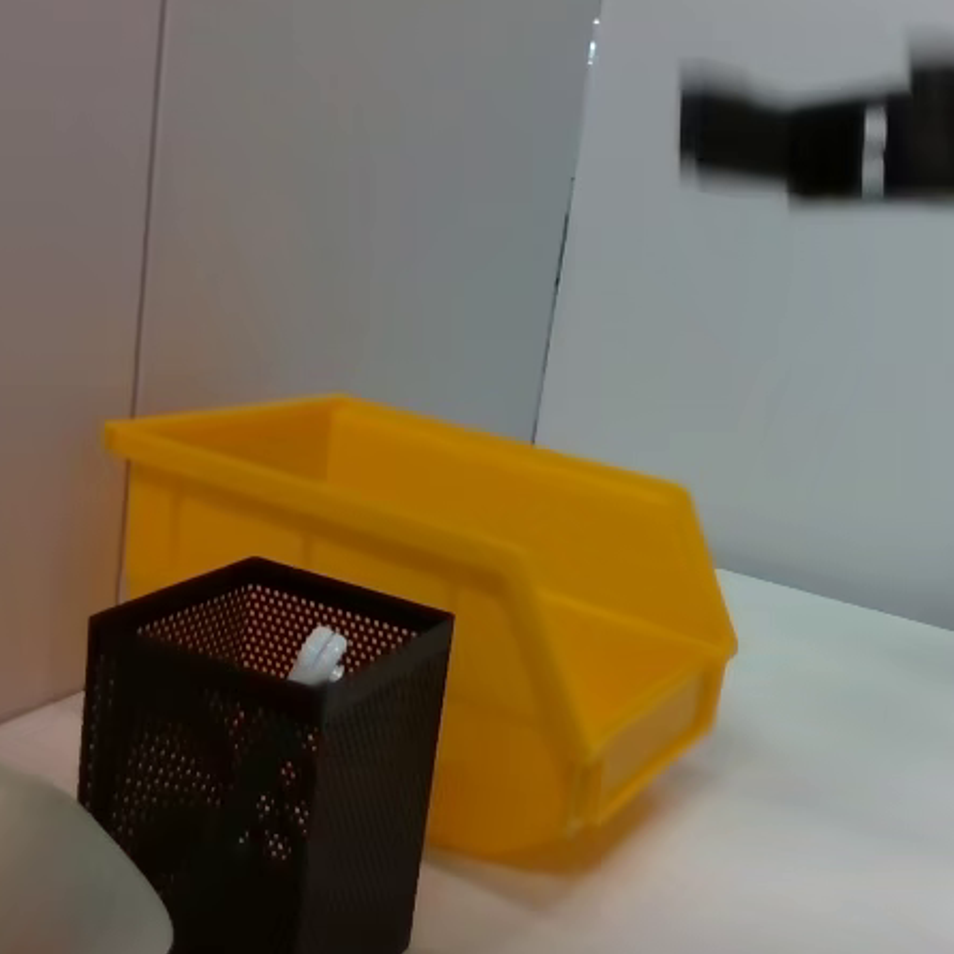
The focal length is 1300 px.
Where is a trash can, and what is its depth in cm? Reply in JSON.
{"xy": [266, 796], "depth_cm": 32.6}
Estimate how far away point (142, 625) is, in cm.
35.5
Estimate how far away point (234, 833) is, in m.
0.332
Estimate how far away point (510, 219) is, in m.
0.796
